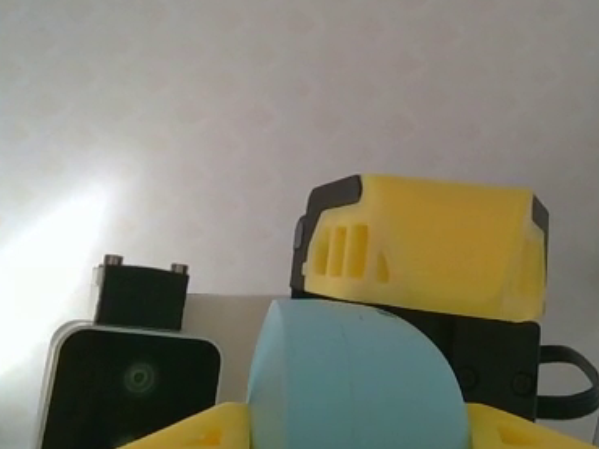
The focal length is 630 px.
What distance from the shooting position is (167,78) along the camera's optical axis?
26.58 inches

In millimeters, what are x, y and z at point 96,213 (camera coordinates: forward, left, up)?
(730, 226, 14)

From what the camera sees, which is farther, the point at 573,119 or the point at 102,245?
the point at 102,245

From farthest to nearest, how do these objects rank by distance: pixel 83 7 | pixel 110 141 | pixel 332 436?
pixel 110 141
pixel 83 7
pixel 332 436

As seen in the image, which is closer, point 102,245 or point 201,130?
point 201,130

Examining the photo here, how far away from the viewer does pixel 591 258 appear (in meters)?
0.728

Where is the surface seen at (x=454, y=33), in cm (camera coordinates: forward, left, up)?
(64.7, -16.3, 20.2)

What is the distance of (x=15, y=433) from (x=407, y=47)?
678 millimetres

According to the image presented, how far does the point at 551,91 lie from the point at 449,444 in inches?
26.13

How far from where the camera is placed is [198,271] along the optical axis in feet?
2.457

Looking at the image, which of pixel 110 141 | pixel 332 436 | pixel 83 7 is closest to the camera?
pixel 332 436

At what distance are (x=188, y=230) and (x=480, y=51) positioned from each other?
37.8 centimetres

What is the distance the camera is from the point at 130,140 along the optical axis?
2.293ft

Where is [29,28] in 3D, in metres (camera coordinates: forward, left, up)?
(0.666, 0.277, 0.203)

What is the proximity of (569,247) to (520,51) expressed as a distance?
239mm

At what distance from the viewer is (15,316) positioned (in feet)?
2.569

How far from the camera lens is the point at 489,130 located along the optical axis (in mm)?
679

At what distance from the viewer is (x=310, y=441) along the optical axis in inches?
2.87

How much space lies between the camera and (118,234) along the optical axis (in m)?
0.737

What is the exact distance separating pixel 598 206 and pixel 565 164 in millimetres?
67

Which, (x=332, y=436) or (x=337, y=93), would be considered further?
(x=337, y=93)

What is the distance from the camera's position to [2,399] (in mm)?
826

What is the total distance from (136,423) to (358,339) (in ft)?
0.452
